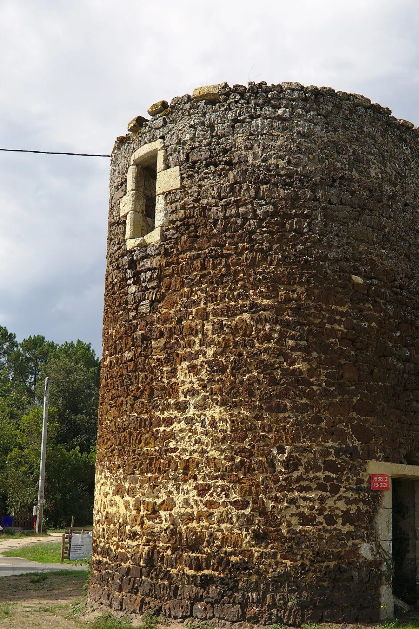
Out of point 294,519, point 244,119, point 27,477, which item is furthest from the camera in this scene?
point 27,477

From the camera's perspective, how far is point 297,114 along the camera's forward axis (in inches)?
366

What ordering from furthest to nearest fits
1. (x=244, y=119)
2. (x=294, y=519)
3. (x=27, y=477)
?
(x=27, y=477) → (x=244, y=119) → (x=294, y=519)

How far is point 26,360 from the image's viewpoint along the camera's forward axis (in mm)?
59705

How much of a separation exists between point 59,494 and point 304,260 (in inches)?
1331

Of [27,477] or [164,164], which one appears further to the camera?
[27,477]

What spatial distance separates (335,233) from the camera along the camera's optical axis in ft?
29.5

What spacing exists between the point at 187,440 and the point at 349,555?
8.21 feet

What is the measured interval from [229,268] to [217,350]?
110cm

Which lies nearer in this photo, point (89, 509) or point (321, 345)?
point (321, 345)

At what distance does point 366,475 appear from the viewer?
8.30 meters

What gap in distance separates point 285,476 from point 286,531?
2.16ft

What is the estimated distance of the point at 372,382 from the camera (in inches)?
344

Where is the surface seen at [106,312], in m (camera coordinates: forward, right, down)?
(10.63, -1.58, -0.02)

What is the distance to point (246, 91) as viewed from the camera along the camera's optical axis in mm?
9463

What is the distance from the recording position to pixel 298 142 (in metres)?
9.19

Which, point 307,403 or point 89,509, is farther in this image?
point 89,509

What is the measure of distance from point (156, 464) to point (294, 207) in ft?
12.7

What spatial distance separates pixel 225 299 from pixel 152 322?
1239 millimetres

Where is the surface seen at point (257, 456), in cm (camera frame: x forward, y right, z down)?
(816, 60, 176)

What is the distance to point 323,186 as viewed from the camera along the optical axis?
29.8 ft

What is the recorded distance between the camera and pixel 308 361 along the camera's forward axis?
8.46 m

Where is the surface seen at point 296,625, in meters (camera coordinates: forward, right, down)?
(7.56, 1.02, 3.67)
